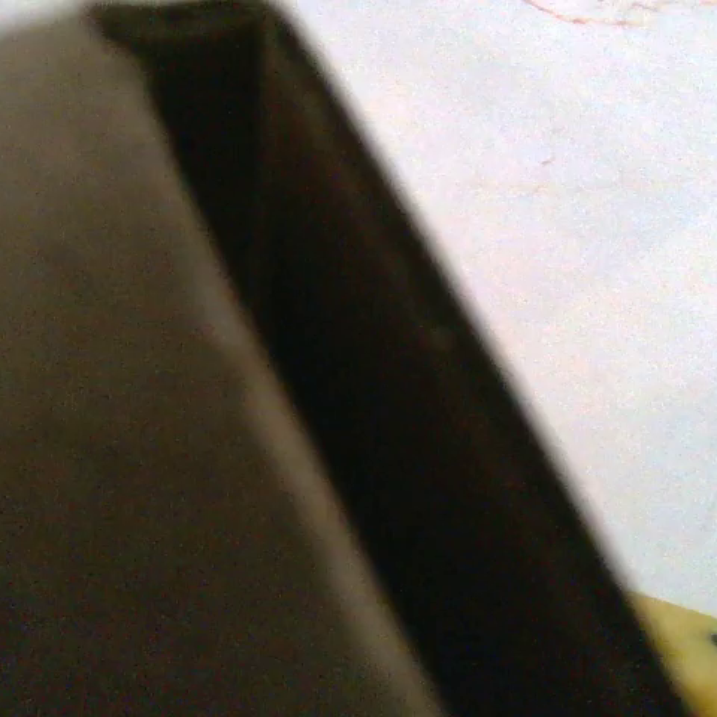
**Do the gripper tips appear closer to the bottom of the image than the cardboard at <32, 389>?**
Yes.

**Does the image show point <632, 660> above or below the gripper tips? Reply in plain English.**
Point <632, 660> appears below the gripper tips in the image.

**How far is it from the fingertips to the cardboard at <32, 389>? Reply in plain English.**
112 mm.

